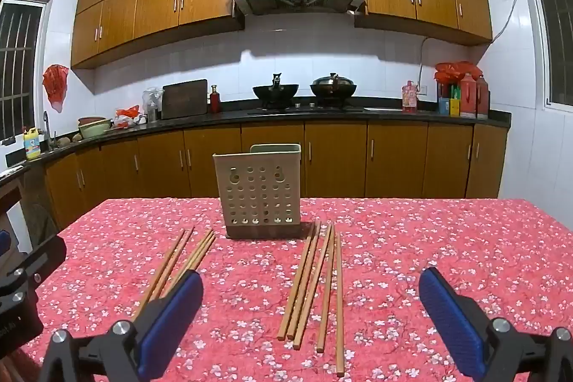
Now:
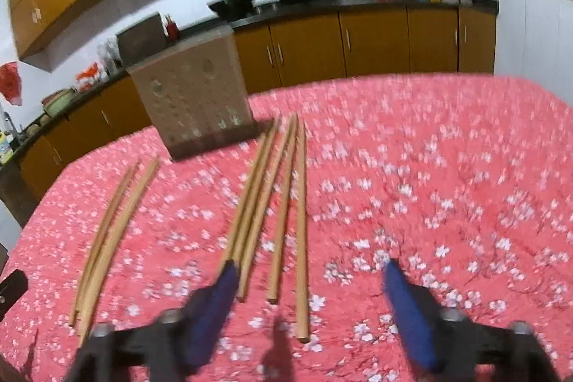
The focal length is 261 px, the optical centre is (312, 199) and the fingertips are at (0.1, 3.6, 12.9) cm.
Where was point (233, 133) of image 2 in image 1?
[284, 229]
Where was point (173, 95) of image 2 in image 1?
[244, 187]
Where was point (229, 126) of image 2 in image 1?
[282, 223]
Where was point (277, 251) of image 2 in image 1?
[323, 322]
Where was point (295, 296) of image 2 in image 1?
[335, 349]
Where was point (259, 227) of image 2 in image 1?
[309, 305]
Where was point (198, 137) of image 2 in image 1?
[255, 225]
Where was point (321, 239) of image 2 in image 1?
[352, 318]
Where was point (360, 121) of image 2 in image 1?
[382, 237]
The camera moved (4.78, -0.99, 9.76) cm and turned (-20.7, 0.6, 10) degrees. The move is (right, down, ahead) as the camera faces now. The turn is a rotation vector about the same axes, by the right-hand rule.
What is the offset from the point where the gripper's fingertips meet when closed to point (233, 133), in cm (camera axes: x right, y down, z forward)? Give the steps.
In image 1: (284, 229)
Lens distortion: too large to triangulate
Depth: about 31.5 cm
Right of the camera: about -10.1 cm
Down from the camera: about -8.6 cm
From the fingertips = (right, down, depth) - fingertips = (-10.1, -8.6, 31.5) - (0.1, 3.6, 12.9) = (-10.2, -12.2, 18.6) cm
If I closed now, would that point be between the fingertips? no
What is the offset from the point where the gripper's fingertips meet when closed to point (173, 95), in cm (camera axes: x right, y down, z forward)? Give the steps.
In image 1: (244, 187)
Lens distortion: too large to triangulate
Depth: about 26.3 cm
Right of the camera: about -16.7 cm
Down from the camera: about -12.5 cm
From the fingertips = (right, down, depth) - fingertips = (-16.7, -12.5, 26.3) - (0.1, 3.6, 12.9) = (-16.8, -16.1, 13.4) cm
If I closed now, would that point be between the fingertips? no
